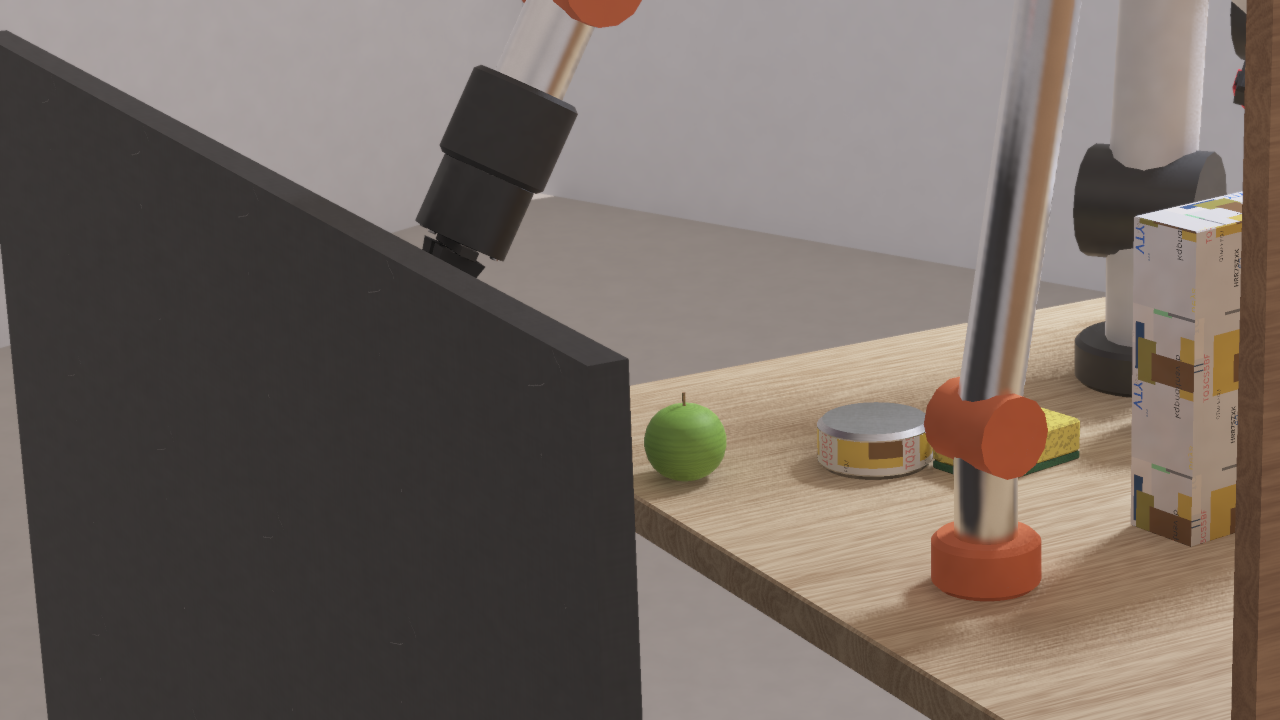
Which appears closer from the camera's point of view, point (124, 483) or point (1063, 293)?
point (124, 483)

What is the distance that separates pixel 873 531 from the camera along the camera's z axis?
210.4 cm

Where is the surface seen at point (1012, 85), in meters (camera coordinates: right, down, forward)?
(0.235, -0.173, 1.915)

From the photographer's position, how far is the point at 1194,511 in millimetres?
2045

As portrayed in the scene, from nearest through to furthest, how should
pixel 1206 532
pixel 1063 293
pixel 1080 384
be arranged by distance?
1. pixel 1206 532
2. pixel 1080 384
3. pixel 1063 293

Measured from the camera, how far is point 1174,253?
2009 mm

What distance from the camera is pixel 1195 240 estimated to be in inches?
78.35

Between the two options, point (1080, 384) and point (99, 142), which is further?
point (1080, 384)

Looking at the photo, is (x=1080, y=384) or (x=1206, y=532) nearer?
(x=1206, y=532)

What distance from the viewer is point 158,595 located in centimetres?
197.4

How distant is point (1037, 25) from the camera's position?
1.901m

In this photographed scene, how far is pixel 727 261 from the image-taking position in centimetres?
649.1

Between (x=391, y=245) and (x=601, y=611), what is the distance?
10.63 inches

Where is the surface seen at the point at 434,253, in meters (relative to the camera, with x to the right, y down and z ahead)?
(-0.115, -0.060, 1.702)

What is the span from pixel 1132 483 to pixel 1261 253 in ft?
2.052

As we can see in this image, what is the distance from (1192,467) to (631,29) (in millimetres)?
4882

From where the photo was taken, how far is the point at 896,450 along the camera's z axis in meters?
2.199

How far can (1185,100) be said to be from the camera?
233.9 cm

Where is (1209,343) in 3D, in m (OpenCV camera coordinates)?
(0.379, -0.011, 2.018)

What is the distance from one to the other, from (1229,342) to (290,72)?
467.8 cm

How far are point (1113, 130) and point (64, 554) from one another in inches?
34.16

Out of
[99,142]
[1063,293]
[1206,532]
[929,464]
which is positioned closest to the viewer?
[99,142]

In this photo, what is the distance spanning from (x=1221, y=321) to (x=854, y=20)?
4.443m
